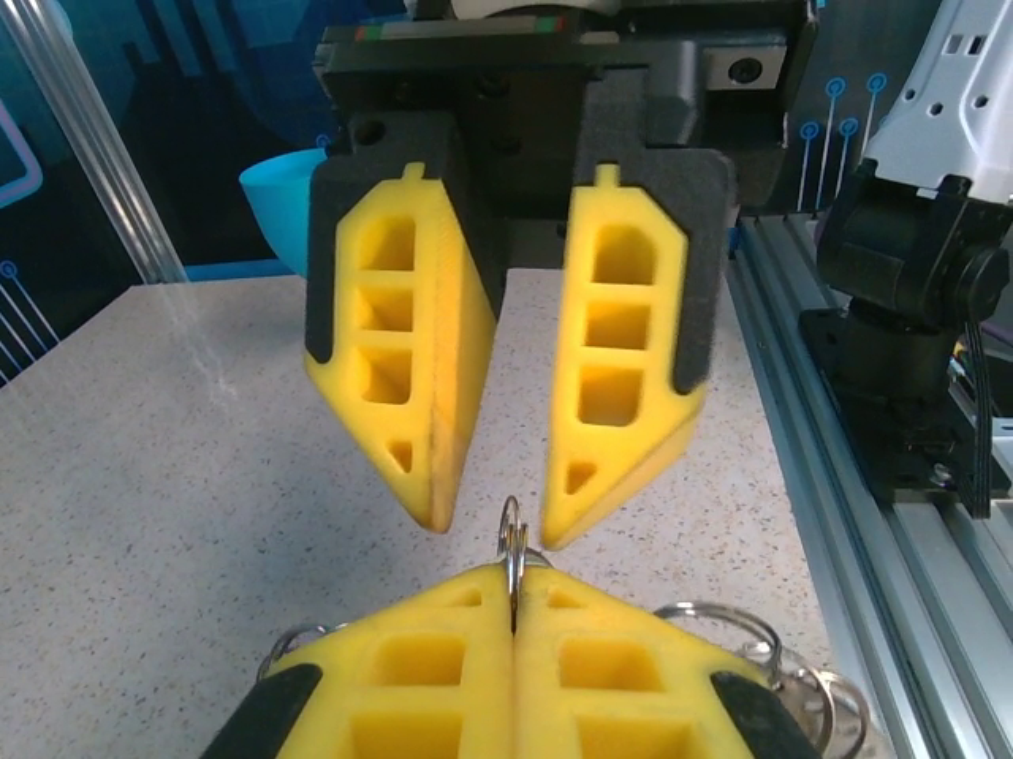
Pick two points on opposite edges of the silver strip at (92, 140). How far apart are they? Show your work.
Real size ≈ 5.3 cm
Edge pixels: (74, 150), (115, 128)
Size in the image = √((115 - 74)² + (150 - 128)²) = 47 px
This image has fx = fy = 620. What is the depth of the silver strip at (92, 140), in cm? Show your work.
Distance from the camera = focal length × real size / size in the image = 620 × 5.3 / 47 = 69.9 cm
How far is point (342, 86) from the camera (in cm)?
11.8
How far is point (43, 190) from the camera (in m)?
0.67
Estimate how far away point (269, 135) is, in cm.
69.9
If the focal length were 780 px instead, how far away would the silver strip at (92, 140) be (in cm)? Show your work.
Distance from the camera = focal length × real size / size in the image = 780 × 5.3 / 47 = 88.0 cm
